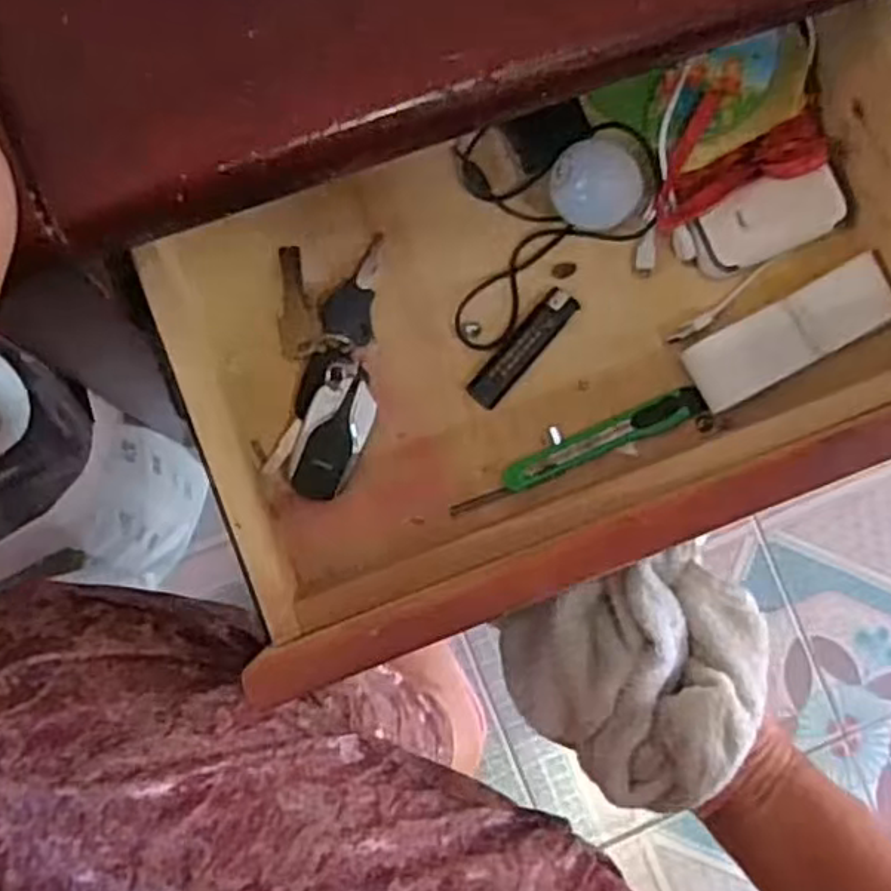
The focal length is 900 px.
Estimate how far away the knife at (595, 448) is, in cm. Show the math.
Opposite edges: (452, 508), (707, 405)
Physical span across the line of sight ≈ 15.2 cm
Apparent span = sqrt((707 - 452)^2 + (508 - 405)^2) = 275 px
Distance = focal length * physical span / apparent span = 900 * 15.2 / 275 = 49.7 cm
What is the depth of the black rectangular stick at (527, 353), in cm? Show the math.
Opposite edges: (571, 292), (473, 401)
Physical span across the line of sight ≈ 8.1 cm
Apparent span = sqrt((571 - 473)^2 + (401 - 292)^2) = 147 px
Distance = focal length * physical span / apparent span = 900 * 8.1 / 147 = 49.6 cm
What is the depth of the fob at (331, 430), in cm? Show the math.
Opposite edges: (359, 364), (308, 501)
Physical span across the line of sight ≈ 7.7 cm
Apparent span = sqrt((359 - 308)^2 + (501 - 364)^2) = 146 px
Distance = focal length * physical span / apparent span = 900 * 7.7 / 146 = 47.5 cm
